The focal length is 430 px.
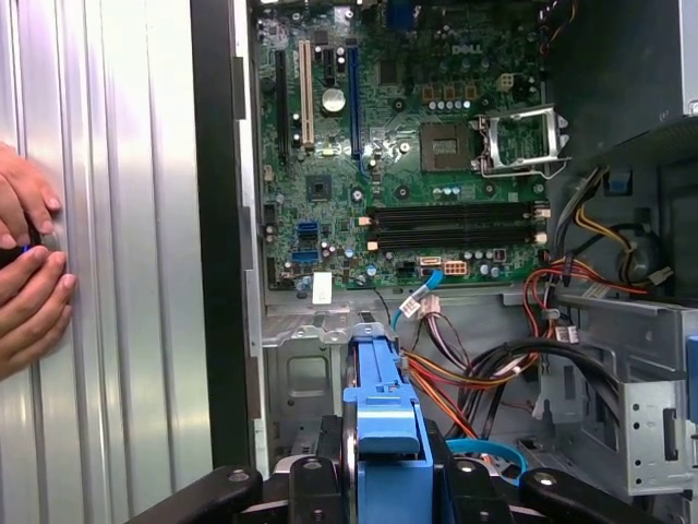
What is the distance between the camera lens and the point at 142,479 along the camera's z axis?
1.274 ft

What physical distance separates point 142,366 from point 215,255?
23.3 centimetres

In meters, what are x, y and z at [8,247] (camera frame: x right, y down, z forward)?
(-0.267, -0.016, 0.334)

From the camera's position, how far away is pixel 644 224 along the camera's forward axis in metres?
0.380

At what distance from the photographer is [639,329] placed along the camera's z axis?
10.33 inches

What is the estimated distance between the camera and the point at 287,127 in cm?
36.4

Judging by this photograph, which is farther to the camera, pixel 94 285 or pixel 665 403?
pixel 94 285

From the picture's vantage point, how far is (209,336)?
212 mm

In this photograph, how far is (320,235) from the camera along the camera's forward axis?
1.211ft

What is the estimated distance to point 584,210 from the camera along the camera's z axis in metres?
0.384

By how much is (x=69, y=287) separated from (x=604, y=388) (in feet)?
1.406

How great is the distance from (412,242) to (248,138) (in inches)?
7.34

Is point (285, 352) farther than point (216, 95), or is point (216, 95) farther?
point (285, 352)

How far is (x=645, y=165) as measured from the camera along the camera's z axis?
36.7 centimetres

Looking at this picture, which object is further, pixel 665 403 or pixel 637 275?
pixel 637 275

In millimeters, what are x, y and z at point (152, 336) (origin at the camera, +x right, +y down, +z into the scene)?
(-178, 62, 387)

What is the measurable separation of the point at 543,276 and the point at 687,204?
0.421ft
